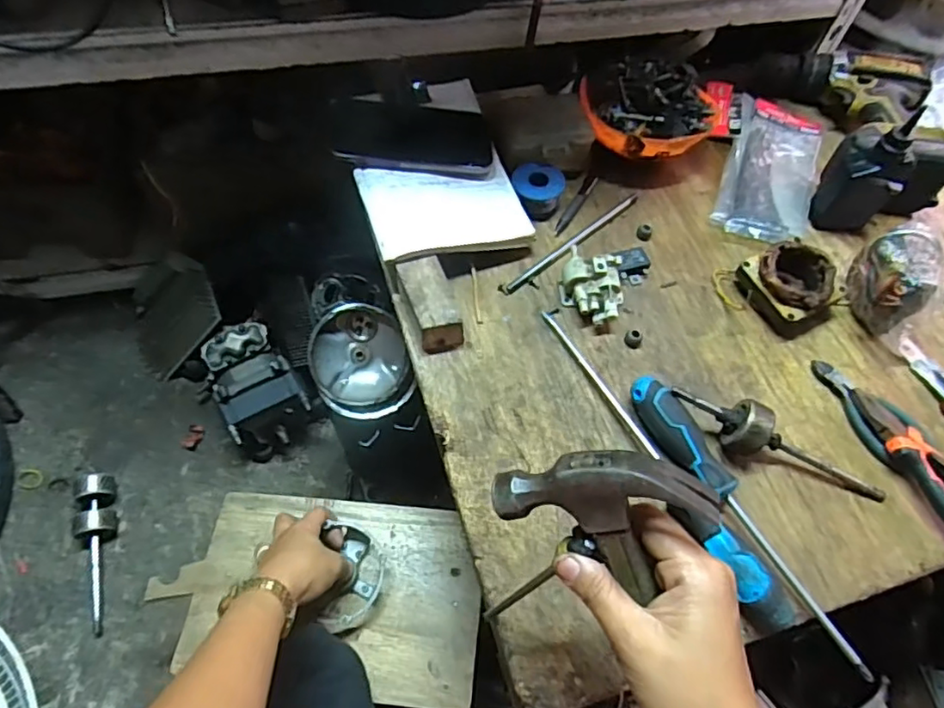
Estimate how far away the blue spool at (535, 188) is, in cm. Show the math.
Opposite edges: (537, 163), (537, 221)
Real size ≈ 6.1 cm
Apparent size = 221 − 163 = 58 px
Focal length ≈ 600 px
Depth = focal length × real size / apparent size = 600 × 6.1 / 58 = 63.1 cm
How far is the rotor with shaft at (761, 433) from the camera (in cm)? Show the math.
Opposite edges: (670, 388), (883, 501)
Real size ≈ 19.7 cm
Apparent size = √((883 − 670)² + (501 − 388)²) = 241 px
Depth = focal length × real size / apparent size = 600 × 19.7 / 241 = 49.0 cm
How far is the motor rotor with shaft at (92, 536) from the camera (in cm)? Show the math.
Opposite edges: (96, 473), (96, 637)
Real size ≈ 20.0 cm
Apparent size = 637 − 473 = 164 px
Depth = focal length × real size / apparent size = 600 × 20.0 / 164 = 73.2 cm
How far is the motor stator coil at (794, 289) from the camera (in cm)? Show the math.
Opposite edges: (752, 309), (832, 261)
Real size ≈ 9.0 cm
Apparent size = √((832 − 752)² + (309 − 261)²) = 93 px
Depth = focal length × real size / apparent size = 600 × 9.0 / 93 = 58.1 cm
